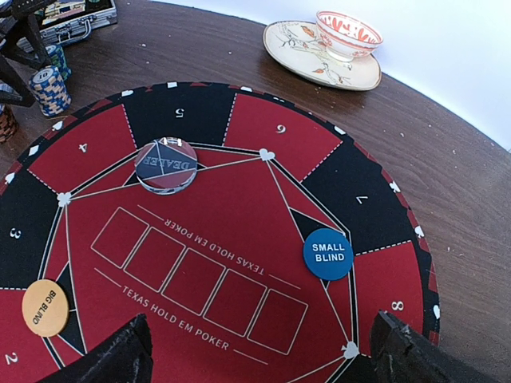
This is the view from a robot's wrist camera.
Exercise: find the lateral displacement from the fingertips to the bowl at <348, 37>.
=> 12.5 cm right
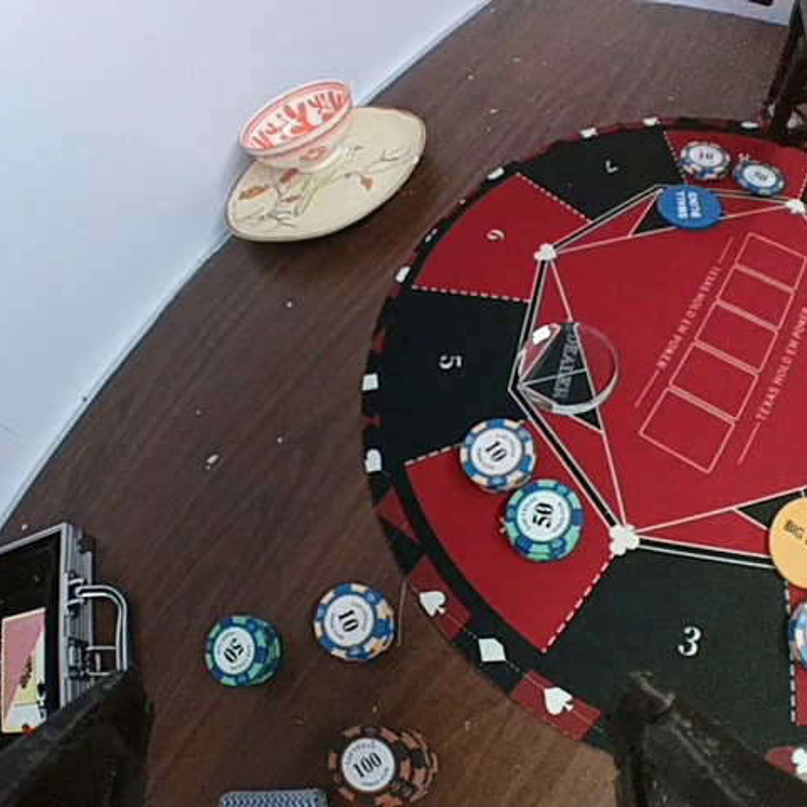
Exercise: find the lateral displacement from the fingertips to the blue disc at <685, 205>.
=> 22.1 cm right
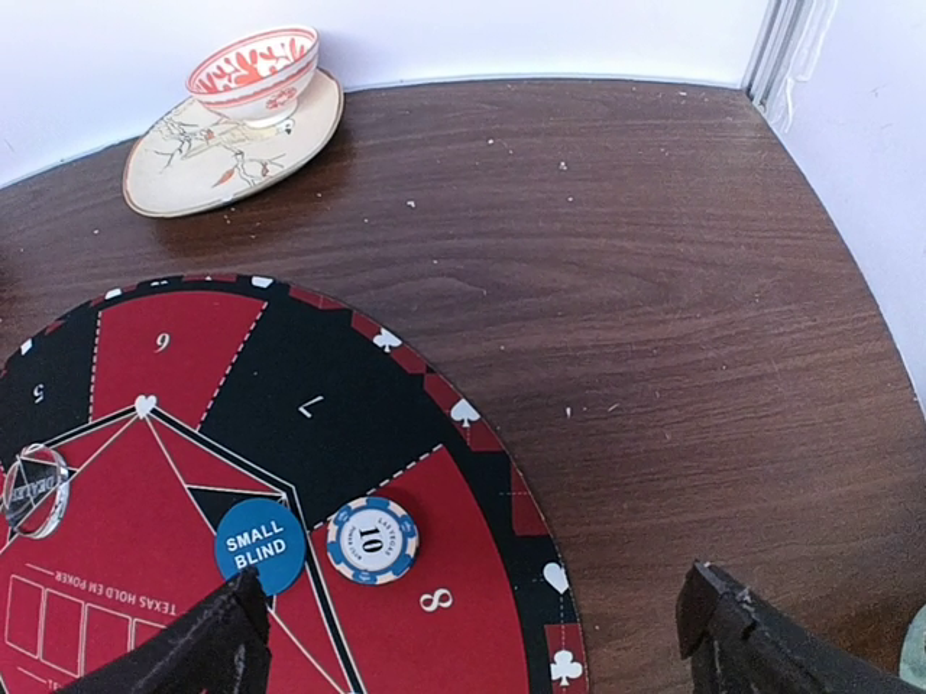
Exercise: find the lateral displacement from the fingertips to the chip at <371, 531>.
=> 4.6 cm left
